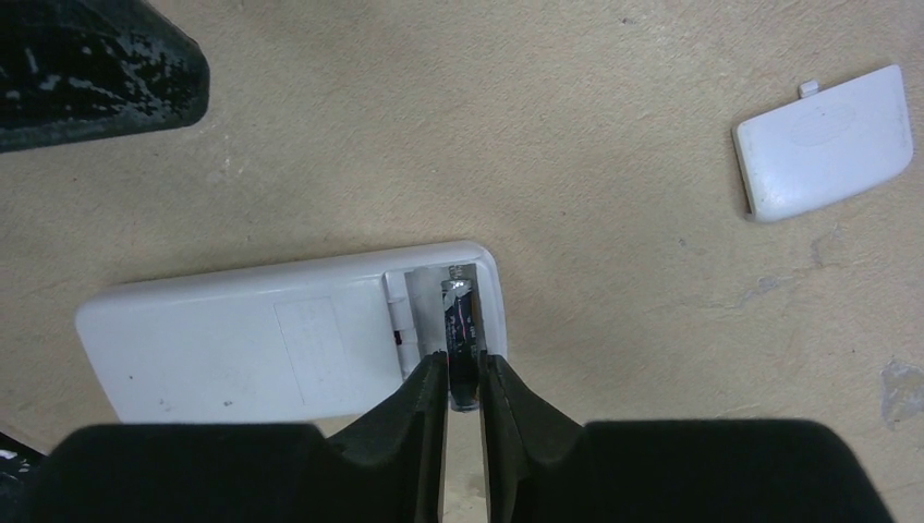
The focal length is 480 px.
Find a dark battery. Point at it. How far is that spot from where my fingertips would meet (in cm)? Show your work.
Where the fingertips would meet: pixel (464, 352), depth: about 14.8 cm
Dark battery: pixel (457, 288), depth: about 14.6 cm
Forward = object depth - fingertip depth = 14.6 - 14.8 = -0.2 cm
Right of the fingertips: about -0.2 cm
Down from the fingertips: about -2.0 cm
Distance = sqrt(forward^2 + right^2 + down^2) = sqrt((-0.2)^2 + (-0.2)^2 + (-2.0)^2) = 2.0 cm
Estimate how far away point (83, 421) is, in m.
0.178
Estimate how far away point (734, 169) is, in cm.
15.0
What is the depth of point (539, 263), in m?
0.160
